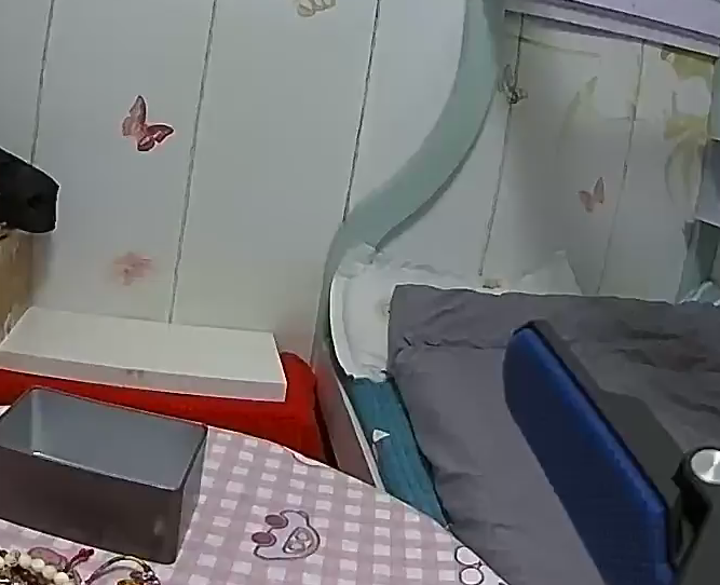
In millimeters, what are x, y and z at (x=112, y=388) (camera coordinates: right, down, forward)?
(-509, 218, 1346)

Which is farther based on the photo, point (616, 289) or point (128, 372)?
point (616, 289)

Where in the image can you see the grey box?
(92,470)

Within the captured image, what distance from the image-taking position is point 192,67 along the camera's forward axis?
1479 mm

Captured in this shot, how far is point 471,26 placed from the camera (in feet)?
5.149

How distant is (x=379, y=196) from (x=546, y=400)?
1.574m

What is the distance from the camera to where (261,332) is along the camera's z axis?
1.724m

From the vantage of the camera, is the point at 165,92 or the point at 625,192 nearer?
the point at 165,92

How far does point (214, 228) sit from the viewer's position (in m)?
1.615

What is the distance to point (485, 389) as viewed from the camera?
1272 mm

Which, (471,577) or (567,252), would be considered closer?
(471,577)

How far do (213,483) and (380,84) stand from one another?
49.68 inches

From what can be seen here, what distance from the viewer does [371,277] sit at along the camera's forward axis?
165.3 centimetres

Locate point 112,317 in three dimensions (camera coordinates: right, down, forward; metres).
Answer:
(-0.617, 0.079, 1.619)

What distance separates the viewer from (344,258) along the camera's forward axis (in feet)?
5.459

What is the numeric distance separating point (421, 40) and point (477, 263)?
60.4 centimetres

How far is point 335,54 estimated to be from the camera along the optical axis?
154.3 cm

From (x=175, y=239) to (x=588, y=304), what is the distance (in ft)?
3.338
